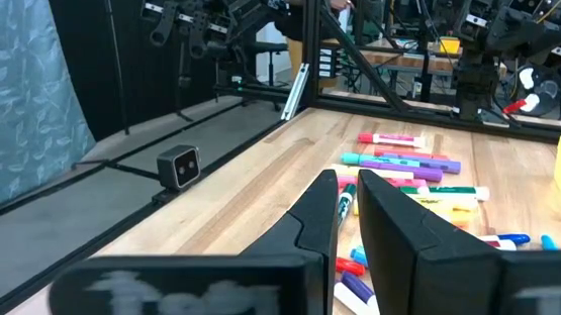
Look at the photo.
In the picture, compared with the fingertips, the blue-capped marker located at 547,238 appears lower.
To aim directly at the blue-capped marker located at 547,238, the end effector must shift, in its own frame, down.
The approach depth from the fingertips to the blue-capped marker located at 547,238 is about 0.20 metres.
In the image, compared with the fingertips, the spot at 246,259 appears lower.
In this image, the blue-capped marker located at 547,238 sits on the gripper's right.
